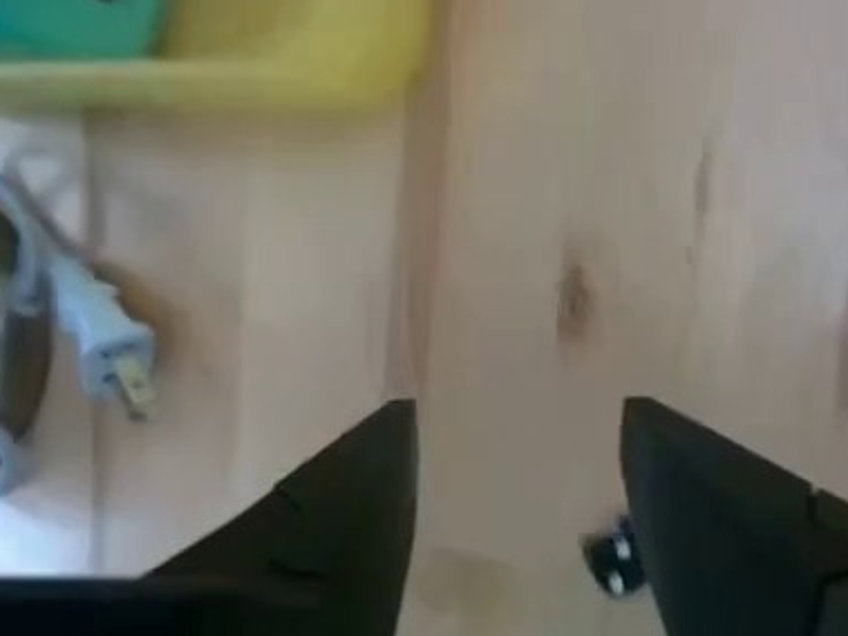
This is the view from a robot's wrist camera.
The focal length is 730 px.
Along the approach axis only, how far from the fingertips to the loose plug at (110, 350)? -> 7.9 centimetres.
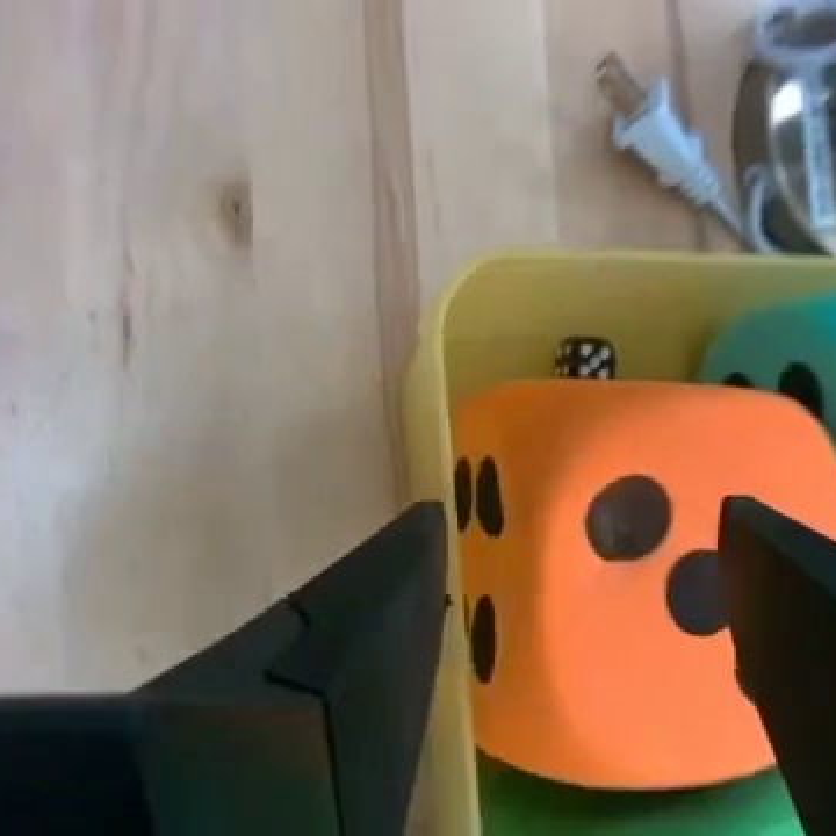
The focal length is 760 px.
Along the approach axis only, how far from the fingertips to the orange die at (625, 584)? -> 3.0 centimetres.
